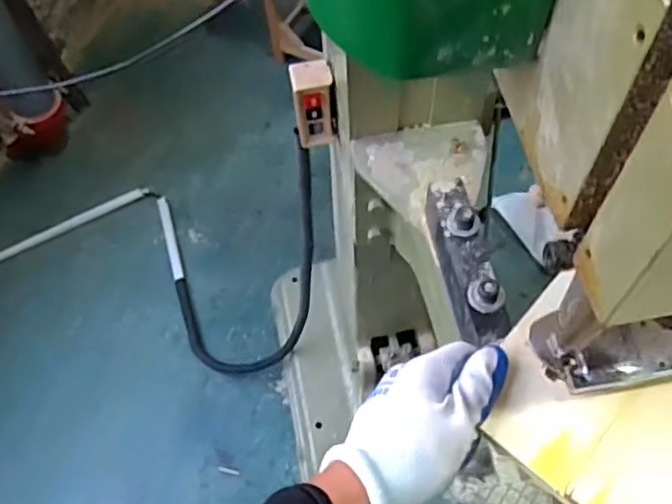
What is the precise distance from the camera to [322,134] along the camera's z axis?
853 mm

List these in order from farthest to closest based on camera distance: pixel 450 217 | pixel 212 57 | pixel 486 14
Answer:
pixel 212 57 → pixel 450 217 → pixel 486 14

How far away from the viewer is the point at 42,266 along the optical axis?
1.69m

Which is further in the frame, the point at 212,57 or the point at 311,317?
the point at 212,57

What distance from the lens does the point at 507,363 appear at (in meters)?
0.42

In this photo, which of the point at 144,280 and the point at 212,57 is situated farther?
the point at 212,57

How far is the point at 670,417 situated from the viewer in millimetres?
404

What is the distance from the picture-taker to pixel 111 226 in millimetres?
1728

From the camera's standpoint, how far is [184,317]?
155.6 centimetres

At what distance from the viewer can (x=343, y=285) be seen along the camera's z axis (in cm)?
146.2

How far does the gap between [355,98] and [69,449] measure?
109.9 cm

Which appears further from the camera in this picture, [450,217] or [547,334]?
[450,217]

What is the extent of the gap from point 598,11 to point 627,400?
0.900 feet

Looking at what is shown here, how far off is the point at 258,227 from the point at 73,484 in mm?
741

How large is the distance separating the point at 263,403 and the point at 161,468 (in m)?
0.26

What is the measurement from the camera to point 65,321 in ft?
5.26

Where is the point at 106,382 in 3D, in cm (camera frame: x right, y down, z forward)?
(-53.3, 30.3, 148.9)

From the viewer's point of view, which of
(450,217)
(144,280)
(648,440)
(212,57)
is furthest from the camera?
(212,57)

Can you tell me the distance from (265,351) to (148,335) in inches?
11.47

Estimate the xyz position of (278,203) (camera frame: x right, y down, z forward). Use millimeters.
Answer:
(-155, -133, 1742)

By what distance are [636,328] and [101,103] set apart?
5.839 feet

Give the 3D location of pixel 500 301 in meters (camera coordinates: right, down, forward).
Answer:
(0.148, 0.045, 0.576)

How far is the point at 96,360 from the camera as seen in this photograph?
1527mm
